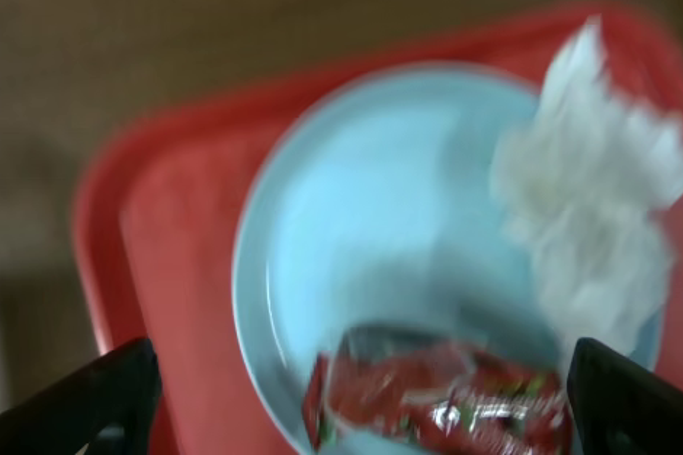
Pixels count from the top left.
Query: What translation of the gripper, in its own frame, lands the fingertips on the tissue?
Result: right: 0.090 meters; up: 0.002 meters; forward: 0.099 meters
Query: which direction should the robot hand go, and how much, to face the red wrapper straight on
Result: right: 0.025 meters; down: 0.057 meters
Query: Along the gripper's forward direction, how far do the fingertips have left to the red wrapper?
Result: 0.040 meters
